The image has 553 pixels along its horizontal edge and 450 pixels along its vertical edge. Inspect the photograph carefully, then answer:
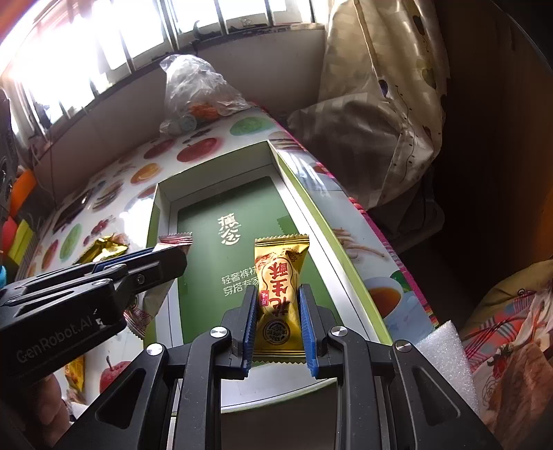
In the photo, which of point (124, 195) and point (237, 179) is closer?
point (237, 179)

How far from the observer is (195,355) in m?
0.064

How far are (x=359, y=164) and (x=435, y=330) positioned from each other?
0.465 meters

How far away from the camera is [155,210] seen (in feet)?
0.672

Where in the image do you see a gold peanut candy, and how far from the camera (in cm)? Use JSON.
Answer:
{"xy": [280, 277], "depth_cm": 11.9}

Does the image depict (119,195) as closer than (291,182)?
No

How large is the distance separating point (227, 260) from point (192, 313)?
5.6cm

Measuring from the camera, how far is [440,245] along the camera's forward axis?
63.7 cm

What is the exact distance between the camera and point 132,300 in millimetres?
100

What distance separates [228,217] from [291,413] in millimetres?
185

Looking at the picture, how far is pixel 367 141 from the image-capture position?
45.3cm

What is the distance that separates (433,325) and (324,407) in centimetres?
9.8

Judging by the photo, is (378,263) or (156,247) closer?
(156,247)

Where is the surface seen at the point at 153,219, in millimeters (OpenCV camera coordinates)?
(-126, -16, 193)

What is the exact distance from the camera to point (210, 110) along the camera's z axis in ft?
1.384

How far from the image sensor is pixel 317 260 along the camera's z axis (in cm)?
16.7

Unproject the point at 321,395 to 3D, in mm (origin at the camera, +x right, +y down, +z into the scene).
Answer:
(28, 98, 102)

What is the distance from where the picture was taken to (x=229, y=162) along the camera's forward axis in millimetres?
244
